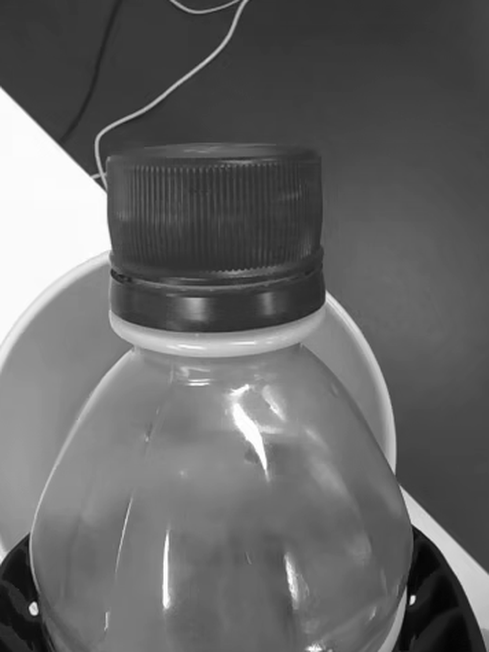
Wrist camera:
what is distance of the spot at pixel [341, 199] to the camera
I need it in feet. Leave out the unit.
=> 4.4
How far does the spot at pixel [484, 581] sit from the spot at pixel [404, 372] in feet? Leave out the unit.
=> 2.7
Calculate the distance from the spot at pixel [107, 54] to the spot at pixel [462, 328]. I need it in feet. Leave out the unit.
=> 3.8
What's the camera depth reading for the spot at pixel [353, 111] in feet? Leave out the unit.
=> 4.5
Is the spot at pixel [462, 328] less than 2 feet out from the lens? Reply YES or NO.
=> NO.
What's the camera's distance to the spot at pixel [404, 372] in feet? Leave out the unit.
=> 4.1
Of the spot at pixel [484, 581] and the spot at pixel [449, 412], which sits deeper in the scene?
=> spot at pixel [449, 412]
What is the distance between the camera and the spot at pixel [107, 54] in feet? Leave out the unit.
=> 4.8
